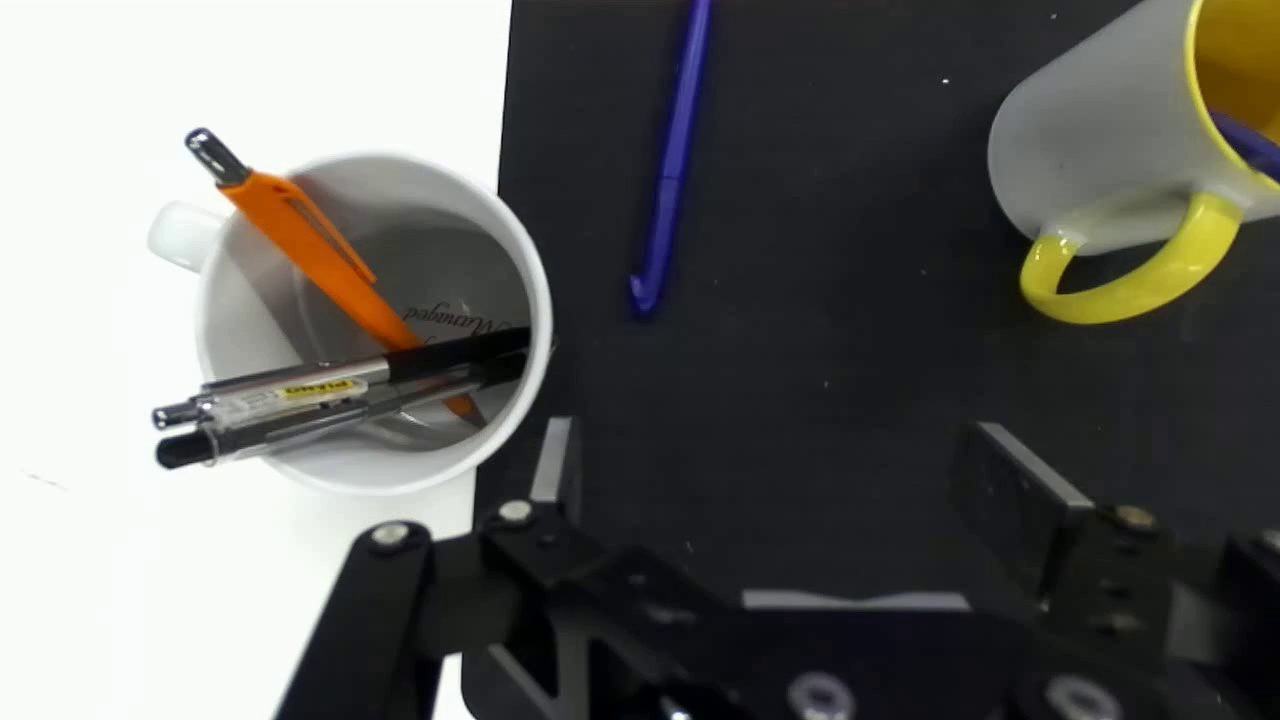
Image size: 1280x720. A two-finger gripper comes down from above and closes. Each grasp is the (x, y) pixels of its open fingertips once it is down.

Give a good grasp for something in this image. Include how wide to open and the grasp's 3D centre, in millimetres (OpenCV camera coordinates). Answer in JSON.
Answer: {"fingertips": [[249, 350], [573, 367]], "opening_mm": 90, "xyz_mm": [-61, 0, 193]}

